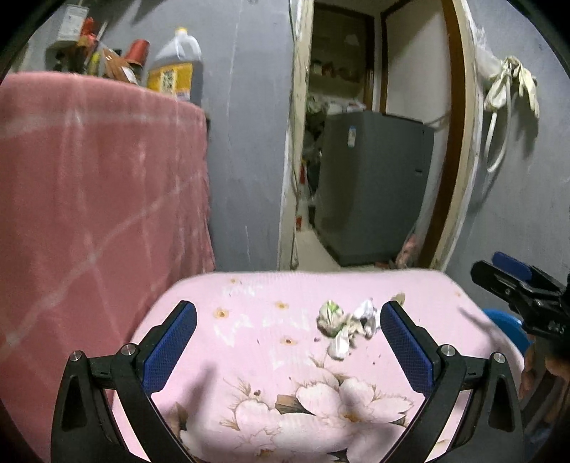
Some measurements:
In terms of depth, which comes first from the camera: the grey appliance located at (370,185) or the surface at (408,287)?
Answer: the surface at (408,287)
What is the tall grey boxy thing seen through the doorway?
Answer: It looks like a refrigerator.
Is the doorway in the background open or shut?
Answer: Open
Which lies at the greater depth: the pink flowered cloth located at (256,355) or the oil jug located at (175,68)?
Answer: My answer is the oil jug.
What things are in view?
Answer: A flowered tablecloth, a few small crumpled items, a plain pink covering, a plastic jug, a grey fridge, a doorway and black gripper fingers are in view.
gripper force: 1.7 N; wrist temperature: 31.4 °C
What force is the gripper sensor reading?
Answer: The gripper force reading is 1.7 N.
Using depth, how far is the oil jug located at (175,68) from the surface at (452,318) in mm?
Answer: 691 millimetres
